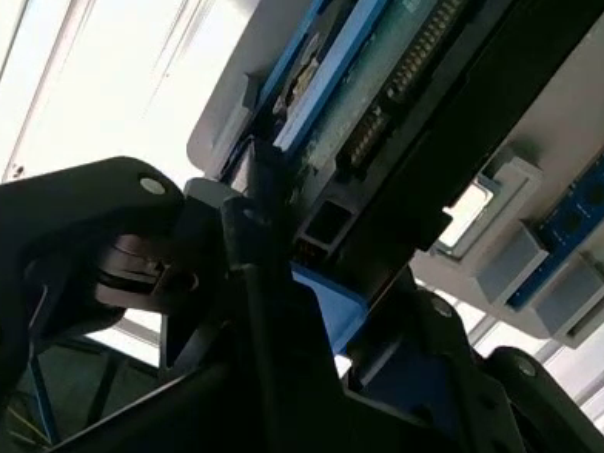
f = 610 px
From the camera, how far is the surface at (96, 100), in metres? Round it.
Roughly 0.26 m.

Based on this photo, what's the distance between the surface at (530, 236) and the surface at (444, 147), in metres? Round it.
About 0.18 m, straight-line.

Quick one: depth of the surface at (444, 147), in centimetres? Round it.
Close to 11 cm.

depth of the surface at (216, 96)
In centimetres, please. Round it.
25 cm from the camera.

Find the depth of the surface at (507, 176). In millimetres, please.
Roughly 261 mm from the viewpoint.

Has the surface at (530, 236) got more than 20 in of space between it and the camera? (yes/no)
No

